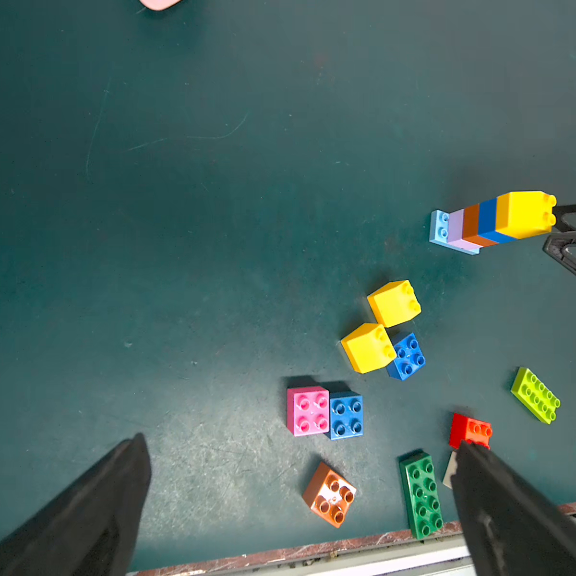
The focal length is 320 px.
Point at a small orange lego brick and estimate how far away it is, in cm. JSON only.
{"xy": [330, 493], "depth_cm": 26.5}
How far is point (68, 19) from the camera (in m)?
0.241
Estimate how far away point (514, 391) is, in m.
0.357
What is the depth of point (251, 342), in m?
0.267
